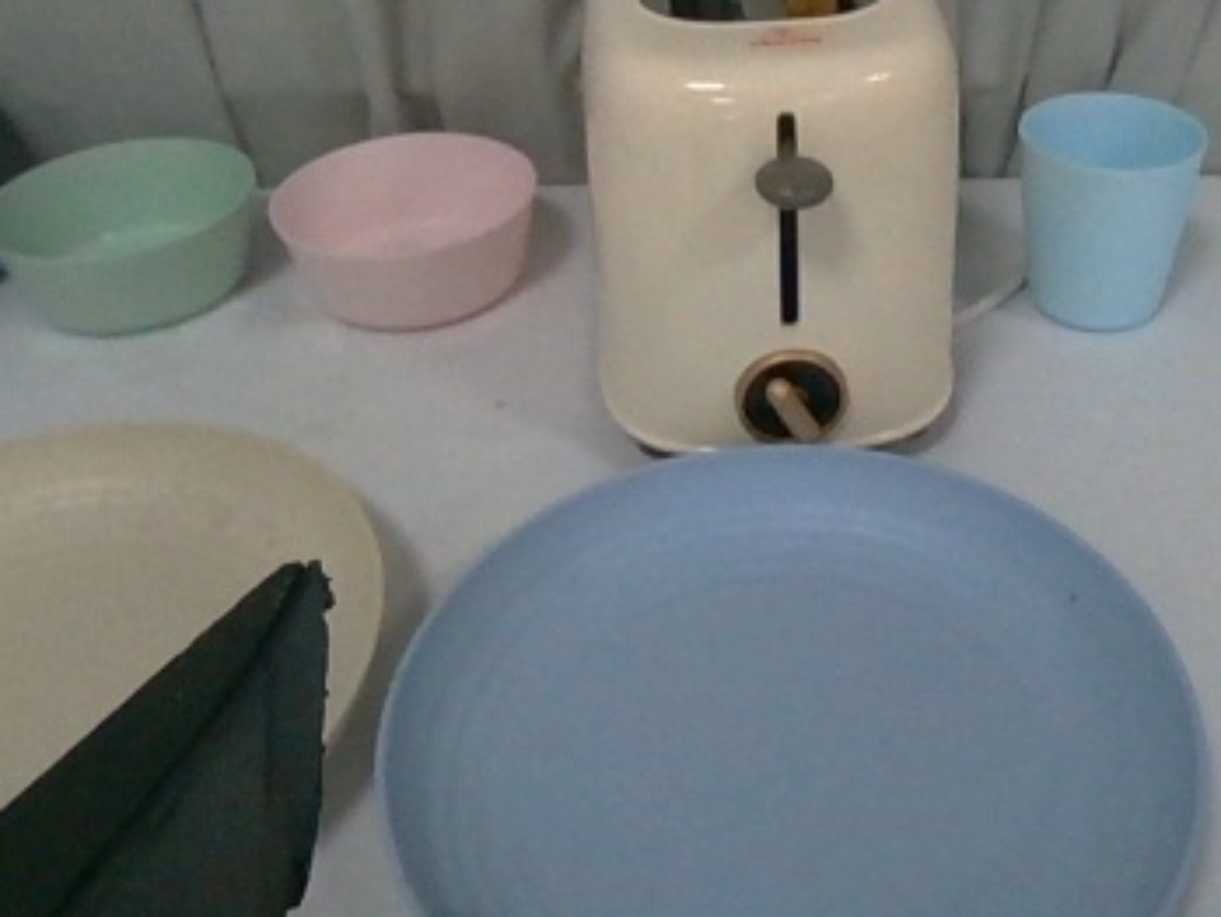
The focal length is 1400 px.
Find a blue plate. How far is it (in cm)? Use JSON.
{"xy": [792, 771], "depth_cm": 39.2}
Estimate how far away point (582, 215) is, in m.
0.687
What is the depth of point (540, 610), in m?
0.436
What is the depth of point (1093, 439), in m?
0.531
